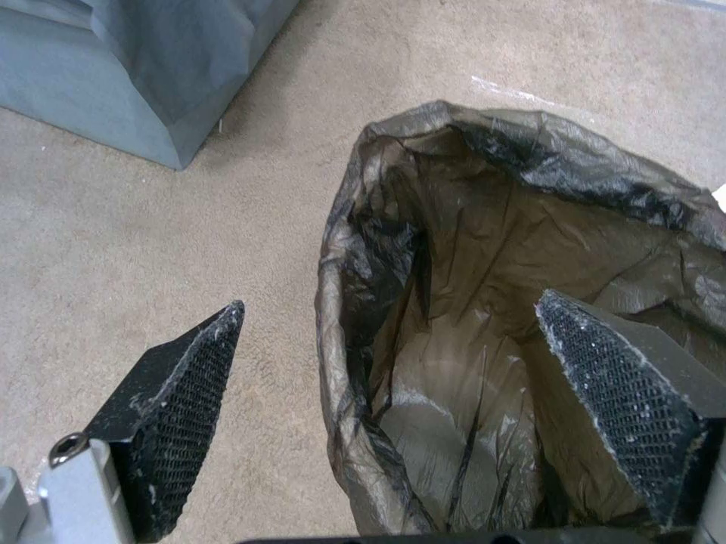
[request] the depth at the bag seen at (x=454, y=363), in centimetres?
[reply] Around 41.1 cm
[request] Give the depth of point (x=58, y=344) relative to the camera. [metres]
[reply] Around 0.452 m
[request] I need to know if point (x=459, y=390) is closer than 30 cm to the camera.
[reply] No
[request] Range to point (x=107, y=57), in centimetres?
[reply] Around 44.9 cm
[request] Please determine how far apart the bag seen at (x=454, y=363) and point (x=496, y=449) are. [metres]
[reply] Around 0.081 m
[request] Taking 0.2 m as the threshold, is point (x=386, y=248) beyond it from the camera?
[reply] Yes
